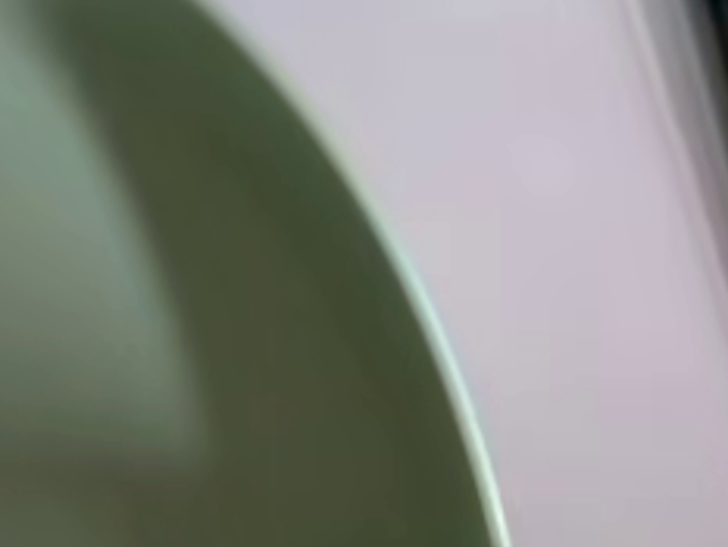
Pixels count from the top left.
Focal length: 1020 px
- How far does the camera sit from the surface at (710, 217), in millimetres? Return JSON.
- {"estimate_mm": 550}
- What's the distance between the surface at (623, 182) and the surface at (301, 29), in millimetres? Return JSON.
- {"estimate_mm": 189}
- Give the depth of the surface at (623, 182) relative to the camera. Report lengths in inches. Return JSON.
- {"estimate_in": 21}
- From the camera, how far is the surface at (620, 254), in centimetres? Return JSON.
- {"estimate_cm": 57}
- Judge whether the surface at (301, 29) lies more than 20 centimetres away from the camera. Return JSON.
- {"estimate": true}
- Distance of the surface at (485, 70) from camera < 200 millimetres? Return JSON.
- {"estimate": false}
